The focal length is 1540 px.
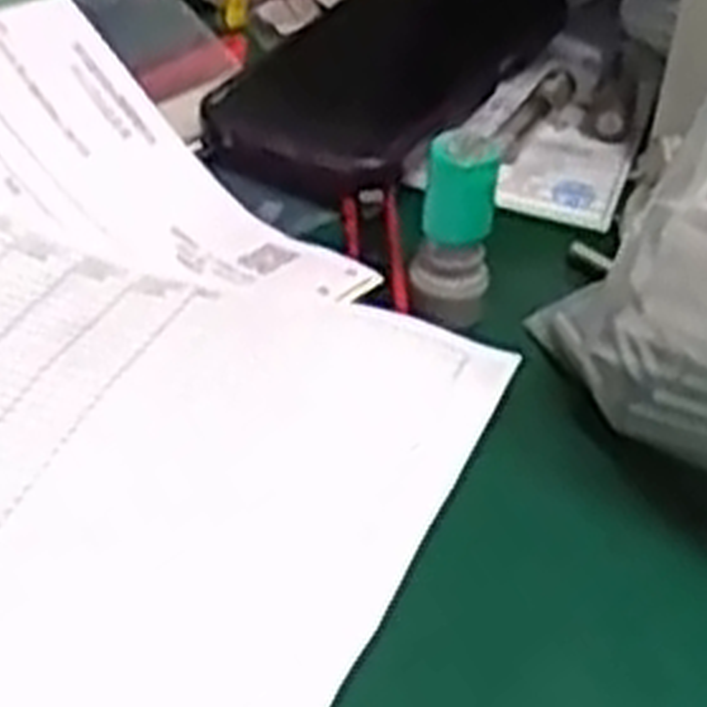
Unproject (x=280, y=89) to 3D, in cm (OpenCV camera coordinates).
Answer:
(-2.7, -9.6, 57.4)

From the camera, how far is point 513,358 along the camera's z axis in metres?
0.457

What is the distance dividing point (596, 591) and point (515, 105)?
0.824 feet

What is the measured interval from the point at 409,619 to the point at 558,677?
0.129 feet

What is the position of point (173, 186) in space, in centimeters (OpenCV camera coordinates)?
(-6.0, -5.6, 52.5)

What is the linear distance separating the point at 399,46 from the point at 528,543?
264 millimetres

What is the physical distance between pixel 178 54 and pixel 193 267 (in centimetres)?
12.8

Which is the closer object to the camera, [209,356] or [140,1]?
[209,356]

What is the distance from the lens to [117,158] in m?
0.526

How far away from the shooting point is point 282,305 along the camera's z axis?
47.6 cm

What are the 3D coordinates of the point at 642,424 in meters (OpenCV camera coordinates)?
(0.081, 0.020, 0.432)

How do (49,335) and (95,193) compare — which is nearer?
(49,335)

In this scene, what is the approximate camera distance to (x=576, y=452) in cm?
43.7

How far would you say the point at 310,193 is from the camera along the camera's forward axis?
53.9cm

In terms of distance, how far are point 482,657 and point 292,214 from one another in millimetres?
214

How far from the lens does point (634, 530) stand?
419 millimetres

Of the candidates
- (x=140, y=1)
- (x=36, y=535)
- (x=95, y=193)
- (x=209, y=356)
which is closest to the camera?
(x=36, y=535)

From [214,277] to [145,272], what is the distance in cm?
2.1

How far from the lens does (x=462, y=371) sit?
45.2cm

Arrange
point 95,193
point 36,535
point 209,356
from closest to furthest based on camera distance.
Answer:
point 36,535 < point 209,356 < point 95,193

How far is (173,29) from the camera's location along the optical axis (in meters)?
0.603

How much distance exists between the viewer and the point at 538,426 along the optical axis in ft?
1.445
